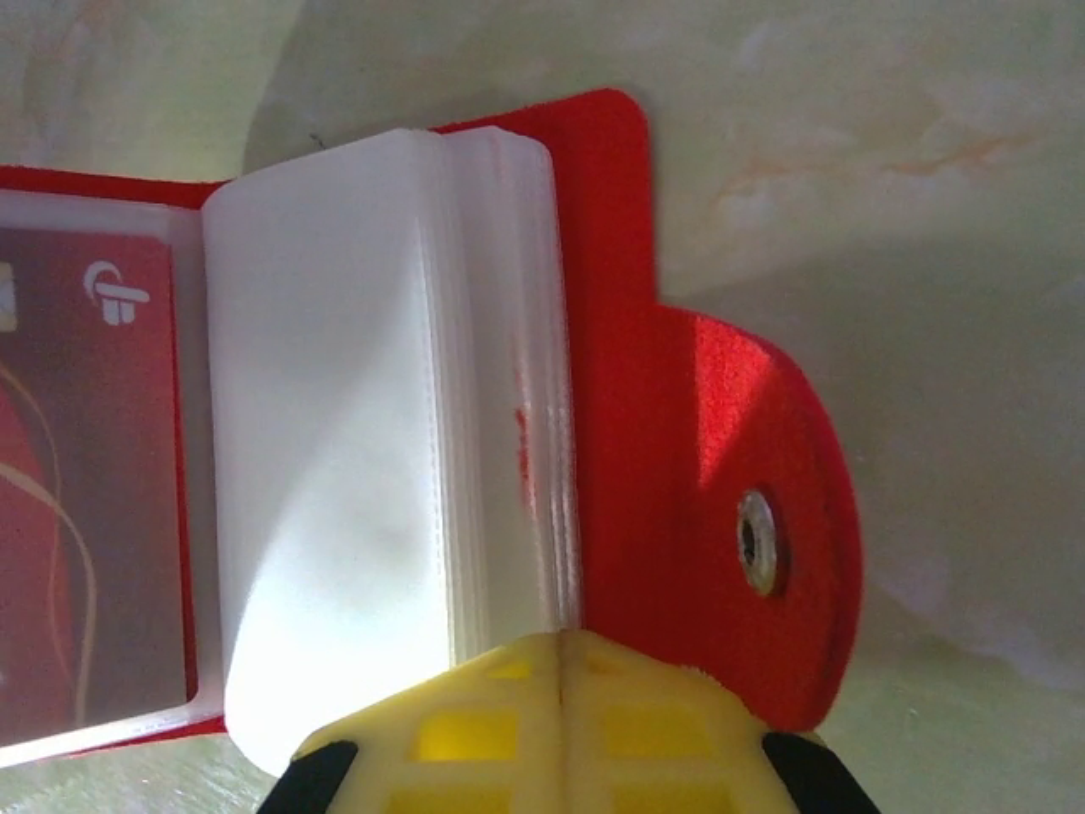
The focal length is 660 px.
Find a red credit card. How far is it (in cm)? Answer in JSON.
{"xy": [92, 609], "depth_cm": 9.9}
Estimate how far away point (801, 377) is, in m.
0.08
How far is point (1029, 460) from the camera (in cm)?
7.3
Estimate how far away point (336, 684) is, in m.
0.10
